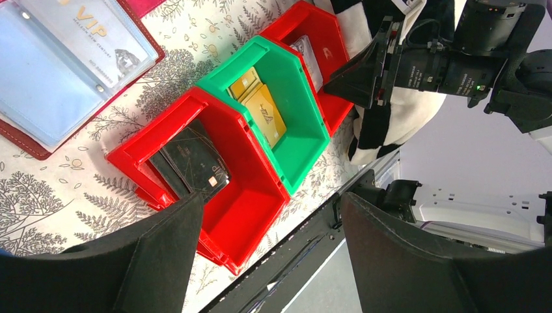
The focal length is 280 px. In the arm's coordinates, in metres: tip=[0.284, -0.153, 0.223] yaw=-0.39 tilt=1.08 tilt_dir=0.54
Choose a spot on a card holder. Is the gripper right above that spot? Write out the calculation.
Card holder: at (69, 66)
Going straight down, the gripper lands at: (143, 169)
Error right in the picture ≈ -0.045 m
Error up in the picture ≈ 0.091 m
Picture right, in the arm's axes = (cos(yaw), sin(yaw)) = (cos(-0.39), sin(-0.39)) = (0.925, -0.380)
Picture up, in the arm's axes = (-sin(yaw), cos(yaw)) = (0.380, 0.925)
Move = error right · picture right + error up · picture up = -0.045 · (0.925, -0.380) + 0.091 · (0.380, 0.925) = (-0.007, 0.101) m
New position = tip + move = (0.284, -0.153) + (-0.007, 0.101) = (0.277, -0.052) m
Length of the move = √((-0.007)² + 0.101²) = 0.101 m
Lined up (within 0.02 m)? 0.101 ≥ 0.02, so no
